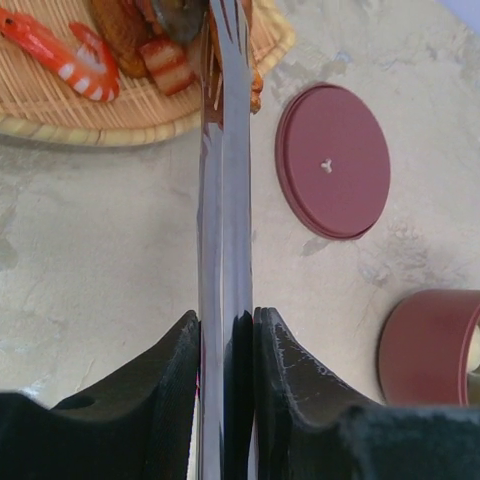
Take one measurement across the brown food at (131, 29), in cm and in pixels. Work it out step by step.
True size ~ 2.9 cm
Endpoints: (108, 43), (146, 22)
Size in pixels = sqrt((146 - 108)**2 + (43 - 22)**2) = 43 px
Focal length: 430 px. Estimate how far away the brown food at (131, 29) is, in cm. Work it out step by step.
Depth = focal length * true size / size in pixels = 430 * 2.9 / 43 = 29.0 cm
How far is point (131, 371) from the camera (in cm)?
8.5
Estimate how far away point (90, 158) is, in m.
0.276
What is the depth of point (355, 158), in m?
0.405
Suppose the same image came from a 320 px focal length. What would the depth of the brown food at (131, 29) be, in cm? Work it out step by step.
Depth = focal length * true size / size in pixels = 320 * 2.9 / 43 = 21.6 cm
